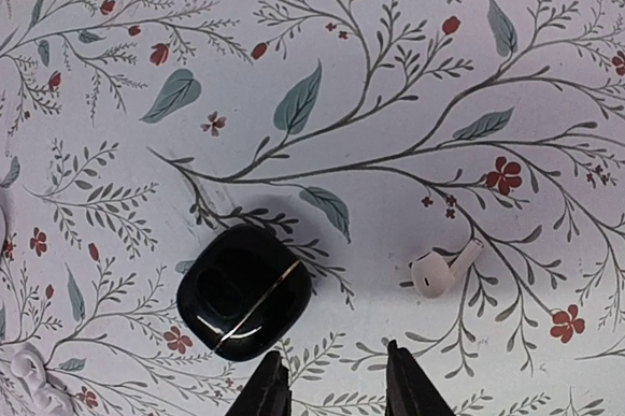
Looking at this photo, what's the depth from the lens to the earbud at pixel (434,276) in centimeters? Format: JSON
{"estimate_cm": 13.5}
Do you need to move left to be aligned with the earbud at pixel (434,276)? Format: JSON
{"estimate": false}
